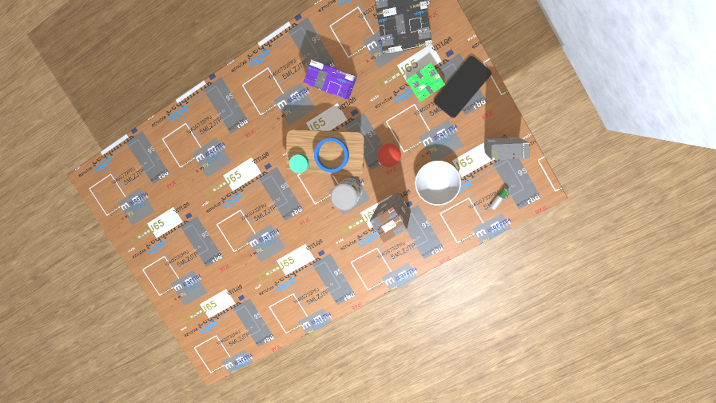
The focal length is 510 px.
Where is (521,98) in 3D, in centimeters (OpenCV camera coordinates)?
(62.1, -39.0, 194.1)

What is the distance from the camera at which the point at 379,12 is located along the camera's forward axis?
1.34 metres

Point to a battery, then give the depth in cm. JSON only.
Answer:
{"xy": [499, 198], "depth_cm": 141.0}

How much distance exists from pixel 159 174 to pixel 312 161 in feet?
1.65

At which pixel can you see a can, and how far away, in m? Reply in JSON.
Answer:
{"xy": [346, 193], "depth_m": 1.376}

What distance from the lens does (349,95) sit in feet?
4.65

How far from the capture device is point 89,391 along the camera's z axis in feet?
8.18

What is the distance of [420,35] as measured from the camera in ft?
4.40

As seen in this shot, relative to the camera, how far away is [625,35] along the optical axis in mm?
1306

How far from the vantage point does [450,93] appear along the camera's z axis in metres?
1.38

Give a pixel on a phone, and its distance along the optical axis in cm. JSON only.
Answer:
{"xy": [462, 86], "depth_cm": 137.6}

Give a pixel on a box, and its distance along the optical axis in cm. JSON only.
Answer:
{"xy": [329, 79], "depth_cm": 135.8}

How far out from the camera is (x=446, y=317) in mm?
2155

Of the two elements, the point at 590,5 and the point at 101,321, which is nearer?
the point at 590,5

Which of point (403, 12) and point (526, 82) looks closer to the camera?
point (403, 12)

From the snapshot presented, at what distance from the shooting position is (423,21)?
133.3 centimetres

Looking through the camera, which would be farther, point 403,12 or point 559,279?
point 559,279

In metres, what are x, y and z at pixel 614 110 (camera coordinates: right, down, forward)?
(0.859, -0.303, 1.709)

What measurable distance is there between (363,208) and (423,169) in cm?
21.1

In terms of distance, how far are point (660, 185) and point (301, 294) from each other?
140.6 cm

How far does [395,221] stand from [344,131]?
0.29 metres
